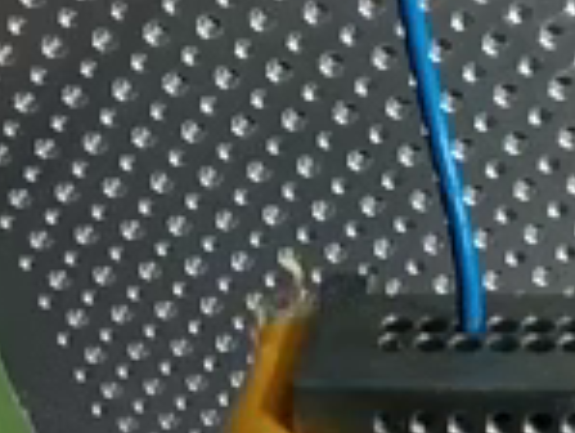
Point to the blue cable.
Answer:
(422, 48)

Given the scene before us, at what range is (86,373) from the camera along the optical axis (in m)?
0.53

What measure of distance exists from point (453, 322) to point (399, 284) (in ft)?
1.13

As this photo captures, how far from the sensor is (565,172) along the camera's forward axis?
415 millimetres

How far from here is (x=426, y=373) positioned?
114 millimetres

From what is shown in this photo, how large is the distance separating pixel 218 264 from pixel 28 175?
0.08m

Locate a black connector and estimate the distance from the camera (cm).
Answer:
(499,369), 11.3 cm

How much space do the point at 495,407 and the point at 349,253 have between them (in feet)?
1.14

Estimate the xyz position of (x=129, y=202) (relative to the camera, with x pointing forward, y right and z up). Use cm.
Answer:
(47.2, -6.1, 0.5)

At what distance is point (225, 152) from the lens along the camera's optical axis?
1.475 ft

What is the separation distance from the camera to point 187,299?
49.3cm

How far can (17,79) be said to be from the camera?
0.45 m

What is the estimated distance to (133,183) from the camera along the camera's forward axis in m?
0.47

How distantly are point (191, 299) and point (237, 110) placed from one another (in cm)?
9.5

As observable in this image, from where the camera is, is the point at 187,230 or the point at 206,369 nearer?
the point at 187,230

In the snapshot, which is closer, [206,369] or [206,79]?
[206,79]

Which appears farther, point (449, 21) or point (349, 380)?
point (449, 21)

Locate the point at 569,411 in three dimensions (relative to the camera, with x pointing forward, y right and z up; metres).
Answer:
(0.110, 0.027, -0.019)

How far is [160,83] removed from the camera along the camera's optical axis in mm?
437
